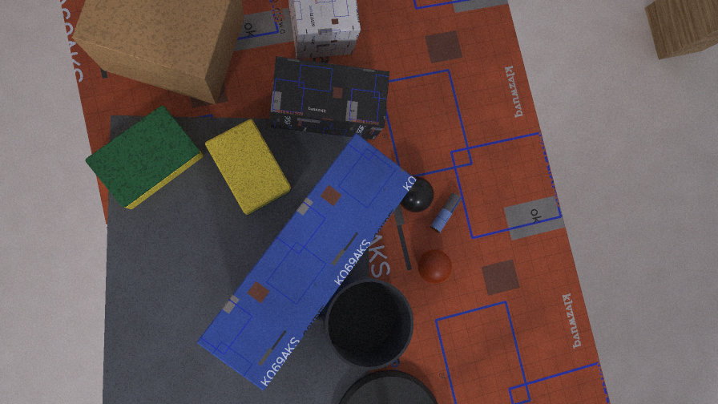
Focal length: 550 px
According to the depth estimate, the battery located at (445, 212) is 66.5 cm from the camera.
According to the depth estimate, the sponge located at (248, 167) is 61.8 cm from the camera.
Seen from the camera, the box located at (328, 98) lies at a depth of 59.7 cm.
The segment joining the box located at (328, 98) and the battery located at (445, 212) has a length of 19.7 cm.
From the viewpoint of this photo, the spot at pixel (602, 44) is 177.8 cm away.
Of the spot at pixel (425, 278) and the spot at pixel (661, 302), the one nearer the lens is the spot at pixel (425, 278).
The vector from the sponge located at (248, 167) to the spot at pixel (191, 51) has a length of 13.6 cm.
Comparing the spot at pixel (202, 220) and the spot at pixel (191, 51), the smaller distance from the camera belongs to the spot at pixel (191, 51).
